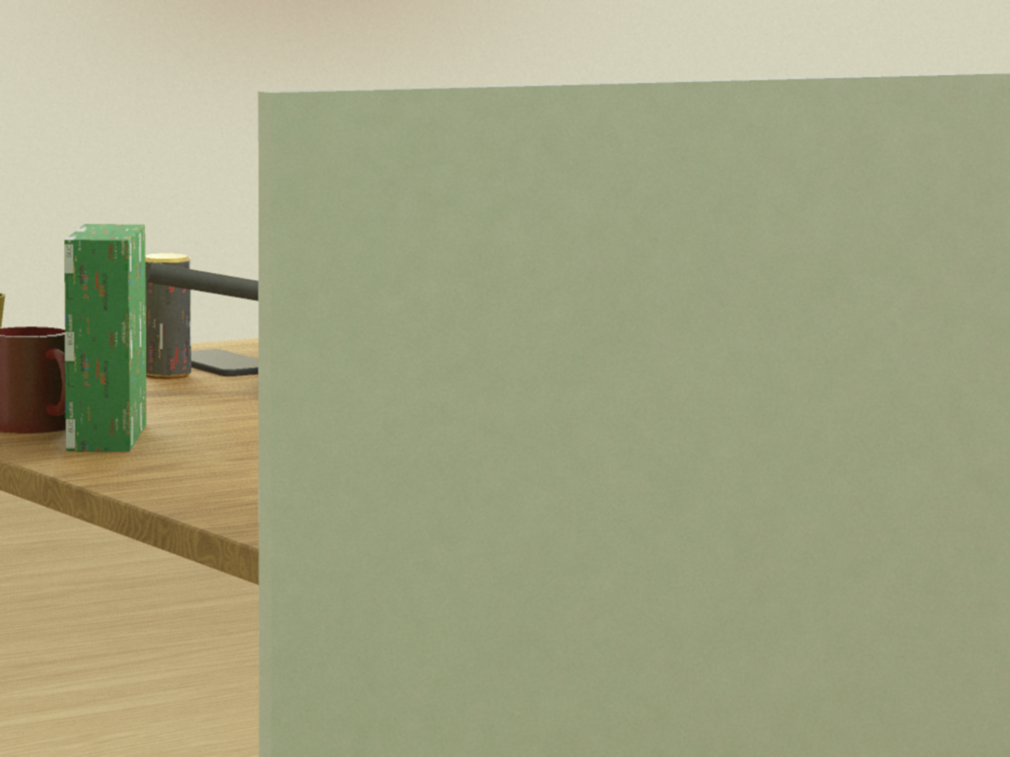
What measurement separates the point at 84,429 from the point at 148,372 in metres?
0.47

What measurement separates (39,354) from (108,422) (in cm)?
13.9

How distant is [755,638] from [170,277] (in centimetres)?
81.4

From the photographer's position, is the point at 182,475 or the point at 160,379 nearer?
the point at 182,475

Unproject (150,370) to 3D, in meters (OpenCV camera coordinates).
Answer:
(-0.390, -0.009, 3.342)

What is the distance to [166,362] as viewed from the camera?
10.942ft

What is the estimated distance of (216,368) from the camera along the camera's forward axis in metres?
3.38

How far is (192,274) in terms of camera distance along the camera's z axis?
318.4 cm

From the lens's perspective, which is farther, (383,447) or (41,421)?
(41,421)

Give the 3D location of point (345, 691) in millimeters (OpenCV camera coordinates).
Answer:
(-129, 254, 2465)

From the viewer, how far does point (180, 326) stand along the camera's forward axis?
333.5cm

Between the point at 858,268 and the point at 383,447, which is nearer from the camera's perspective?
the point at 383,447

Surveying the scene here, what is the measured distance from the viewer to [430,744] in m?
2.52

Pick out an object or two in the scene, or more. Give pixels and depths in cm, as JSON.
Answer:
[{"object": "phone", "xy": [224, 363], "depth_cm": 341.1}, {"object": "can", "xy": [168, 324], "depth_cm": 332.9}]

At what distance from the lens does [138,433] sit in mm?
2959

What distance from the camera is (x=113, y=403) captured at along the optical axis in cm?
287.7

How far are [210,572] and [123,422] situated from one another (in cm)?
315.9

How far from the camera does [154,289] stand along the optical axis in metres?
3.33
